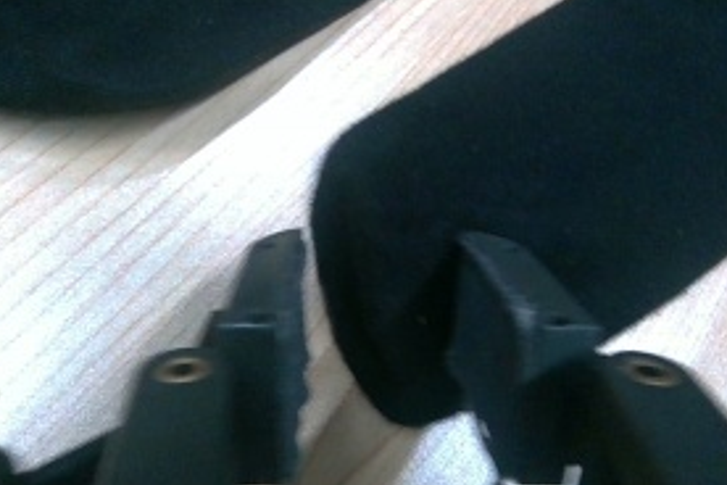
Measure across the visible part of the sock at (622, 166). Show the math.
True span ≈ 7.6 cm
Opposite edges: (530, 21), (694, 279)
Span in pixels = √((694 − 530)² + (279 − 21)²) = 306 px
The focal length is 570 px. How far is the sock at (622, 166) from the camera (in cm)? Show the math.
Distance = focal length × true span ÷ span in pixels = 570 × 7.6 ÷ 306 = 14.2 cm
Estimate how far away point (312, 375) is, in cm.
10.8
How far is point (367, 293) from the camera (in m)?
0.099
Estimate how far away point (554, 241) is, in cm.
11.0
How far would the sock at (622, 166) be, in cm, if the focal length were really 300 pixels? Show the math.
Distance = focal length × true span ÷ span in pixels = 300 × 7.6 ÷ 306 = 7.5 cm
